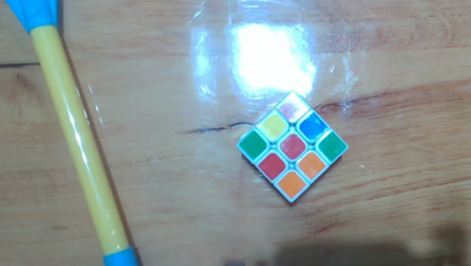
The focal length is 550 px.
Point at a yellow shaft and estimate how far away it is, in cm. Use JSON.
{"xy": [73, 116], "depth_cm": 40.6}
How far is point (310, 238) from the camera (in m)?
0.430
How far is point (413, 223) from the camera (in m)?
0.429
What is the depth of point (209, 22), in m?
0.427
